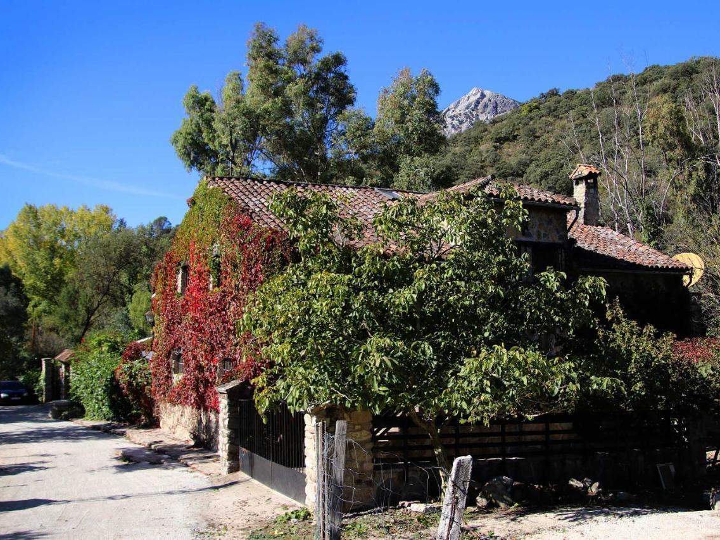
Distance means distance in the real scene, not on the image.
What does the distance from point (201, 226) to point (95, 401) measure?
43.1 feet

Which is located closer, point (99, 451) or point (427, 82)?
point (99, 451)

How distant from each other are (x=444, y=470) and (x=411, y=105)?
25.2m

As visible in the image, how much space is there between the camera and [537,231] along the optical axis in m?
16.8

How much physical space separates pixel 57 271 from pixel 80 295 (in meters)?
9.06

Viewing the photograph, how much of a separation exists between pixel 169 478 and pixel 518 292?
8.68 m

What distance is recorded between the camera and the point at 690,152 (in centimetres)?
3452

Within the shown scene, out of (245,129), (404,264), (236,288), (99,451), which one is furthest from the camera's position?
(245,129)

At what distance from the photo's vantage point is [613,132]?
39887 mm

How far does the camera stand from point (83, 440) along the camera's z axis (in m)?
20.6

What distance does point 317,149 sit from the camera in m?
33.3

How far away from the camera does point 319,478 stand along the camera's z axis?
24.6 feet

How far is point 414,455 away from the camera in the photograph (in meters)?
10.8

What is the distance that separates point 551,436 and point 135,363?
16099 millimetres

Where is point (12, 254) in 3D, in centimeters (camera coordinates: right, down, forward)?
(-3079, -135, 5743)

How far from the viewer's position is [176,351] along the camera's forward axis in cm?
1962

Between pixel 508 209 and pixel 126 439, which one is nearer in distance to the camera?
pixel 508 209

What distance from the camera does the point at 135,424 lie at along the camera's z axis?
2407 centimetres

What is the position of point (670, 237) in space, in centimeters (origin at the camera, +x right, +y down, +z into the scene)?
(1378, -143, 2797)

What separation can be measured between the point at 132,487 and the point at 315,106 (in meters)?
24.3

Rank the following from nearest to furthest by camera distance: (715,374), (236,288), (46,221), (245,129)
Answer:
(715,374) → (236,288) → (245,129) → (46,221)

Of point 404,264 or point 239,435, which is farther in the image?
point 239,435

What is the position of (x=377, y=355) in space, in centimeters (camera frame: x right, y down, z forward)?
(23, 108, 808)
